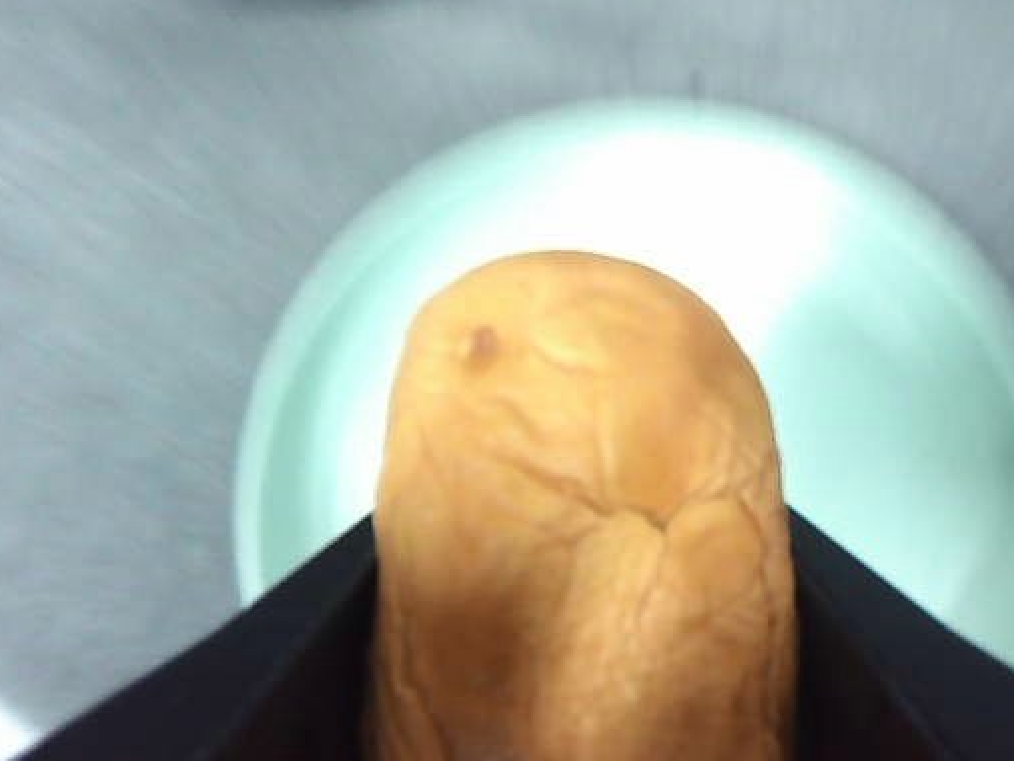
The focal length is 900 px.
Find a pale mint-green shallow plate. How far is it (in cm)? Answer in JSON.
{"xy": [901, 362], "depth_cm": 23.9}
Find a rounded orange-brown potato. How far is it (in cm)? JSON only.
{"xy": [585, 632], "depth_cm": 8.7}
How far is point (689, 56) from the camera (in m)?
0.278
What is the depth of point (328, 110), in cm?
28.5
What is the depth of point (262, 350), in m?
0.267
